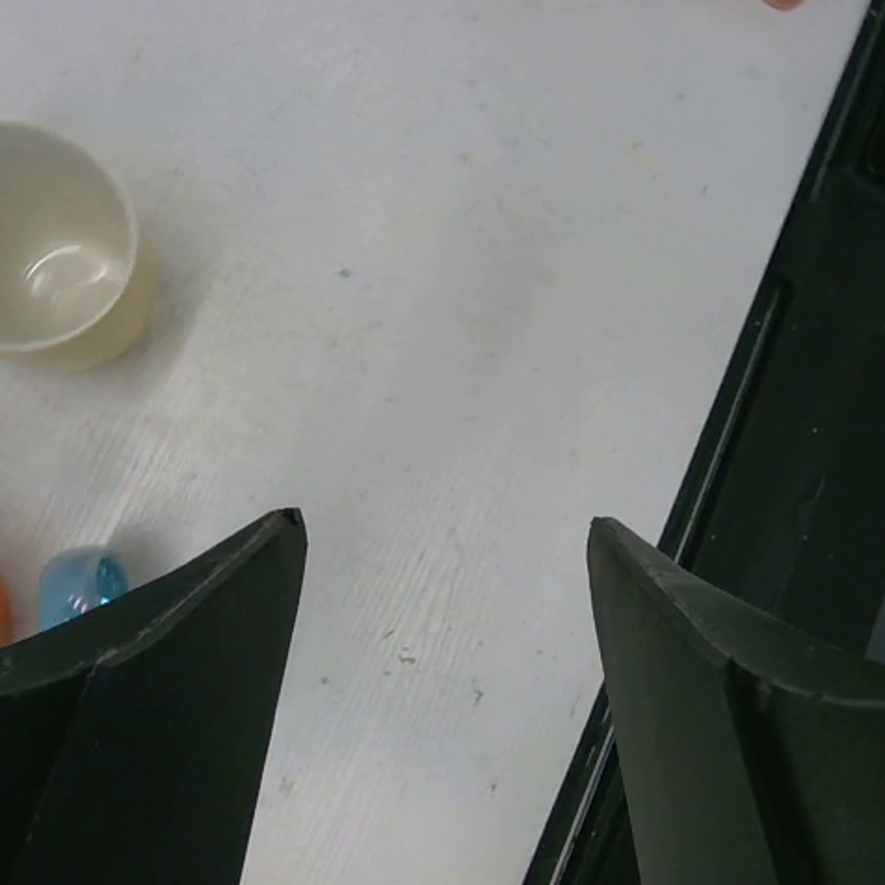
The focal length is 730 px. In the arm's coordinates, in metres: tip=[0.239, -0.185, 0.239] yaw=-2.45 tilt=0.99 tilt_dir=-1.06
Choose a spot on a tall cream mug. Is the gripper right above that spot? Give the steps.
Tall cream mug: at (10, 235)
Going straight down, the gripper lands at: (343, 514)
Gap right in the image ≈ -0.142 m
Gap up in the image ≈ 0.114 m
Image right, in the arm's axes = (cos(yaw), sin(yaw)) = (cos(-2.45), sin(-2.45)) = (-0.770, -0.638)
Image up, in the arm's axes = (-sin(yaw), cos(yaw)) = (0.638, -0.770)
Move = gap right * image right + gap up * image up = -0.142 * (-0.770, -0.638) + 0.114 * (0.638, -0.770) = (0.182, 0.003) m
Target = tip + move = (0.239, -0.185) + (0.182, 0.003) = (0.421, -0.182) m
Distance to move = sqrt(0.182^2 + 0.003^2) = 0.182 m
Lined up (within 0.02 m)? 0.182 >= 0.02, so no
